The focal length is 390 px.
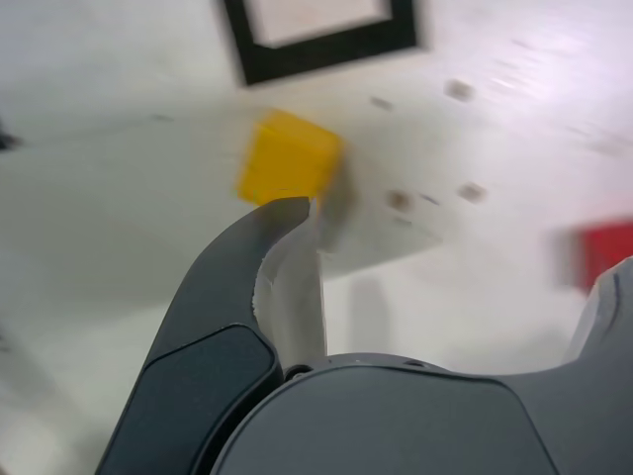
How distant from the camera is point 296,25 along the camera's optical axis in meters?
0.19

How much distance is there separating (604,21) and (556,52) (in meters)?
0.02

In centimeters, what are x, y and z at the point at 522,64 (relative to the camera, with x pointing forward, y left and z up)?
(17.9, -9.8, 8.1)

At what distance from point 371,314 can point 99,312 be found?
0.733ft

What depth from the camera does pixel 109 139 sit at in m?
0.24

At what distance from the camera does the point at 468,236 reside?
225 millimetres

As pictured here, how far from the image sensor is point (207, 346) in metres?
0.07

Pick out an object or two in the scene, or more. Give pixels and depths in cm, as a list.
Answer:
- yellow cube [287,159]: 18.4 cm
- red cube [603,252]: 21.0 cm

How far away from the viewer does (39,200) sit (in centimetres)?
27.1

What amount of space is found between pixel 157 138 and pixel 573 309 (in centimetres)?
27.4

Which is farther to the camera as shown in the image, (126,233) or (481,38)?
(126,233)

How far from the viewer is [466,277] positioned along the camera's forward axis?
9.39 inches

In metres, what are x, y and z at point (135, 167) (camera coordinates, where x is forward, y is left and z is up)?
(0.244, 0.113, 0.045)

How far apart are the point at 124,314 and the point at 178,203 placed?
0.12 metres

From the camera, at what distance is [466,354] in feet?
0.88

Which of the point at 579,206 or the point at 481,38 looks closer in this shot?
the point at 481,38

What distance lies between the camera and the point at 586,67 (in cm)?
17.5

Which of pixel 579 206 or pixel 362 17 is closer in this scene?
pixel 362 17
